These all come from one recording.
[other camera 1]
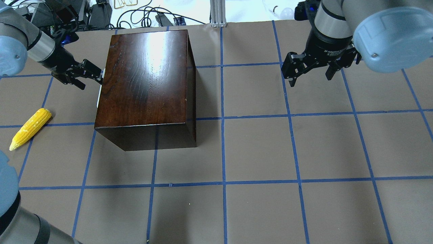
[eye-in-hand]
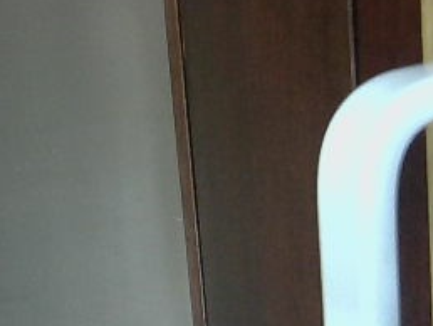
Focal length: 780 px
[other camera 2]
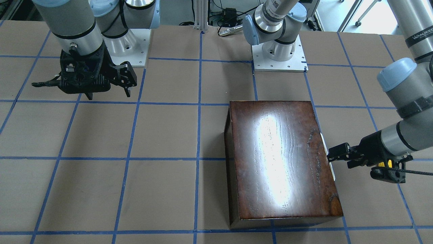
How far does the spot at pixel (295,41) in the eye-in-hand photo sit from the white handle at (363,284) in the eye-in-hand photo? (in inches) Straight line: 4 inches.
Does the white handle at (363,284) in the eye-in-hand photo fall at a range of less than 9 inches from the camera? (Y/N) Y
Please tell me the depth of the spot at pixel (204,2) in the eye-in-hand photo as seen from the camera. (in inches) Around 10 inches.
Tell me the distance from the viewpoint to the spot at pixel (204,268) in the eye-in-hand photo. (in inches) 11 inches.
